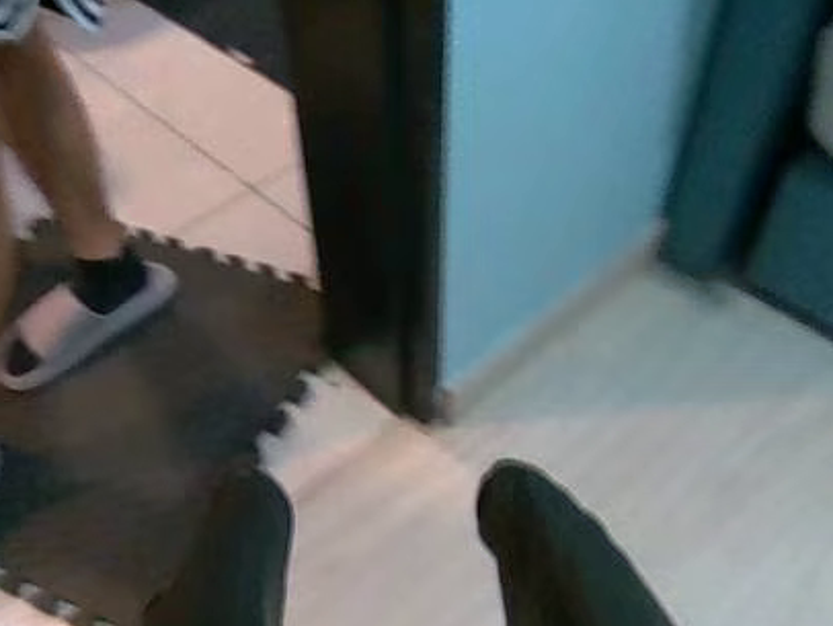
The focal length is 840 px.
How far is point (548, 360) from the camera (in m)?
1.034
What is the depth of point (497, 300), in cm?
91.1
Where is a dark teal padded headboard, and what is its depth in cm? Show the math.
Position in the image: (756, 124)
Edges: (709, 59), (806, 86)
Apparent span = √((806 - 709)² + (86 - 59)²) = 101 px
Physical span ≈ 10.0 cm
Distance = focal length × physical span / apparent span = 840 × 10.0 / 101 = 83.2 cm
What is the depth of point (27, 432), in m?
1.004
